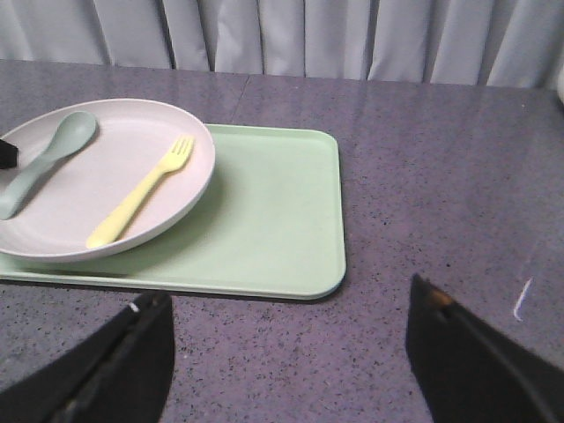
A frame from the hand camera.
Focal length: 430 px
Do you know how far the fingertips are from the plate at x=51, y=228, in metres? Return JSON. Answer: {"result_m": 0.351}
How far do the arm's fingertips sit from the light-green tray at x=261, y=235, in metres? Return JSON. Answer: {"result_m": 0.281}
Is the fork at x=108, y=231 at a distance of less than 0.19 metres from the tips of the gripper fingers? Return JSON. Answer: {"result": false}
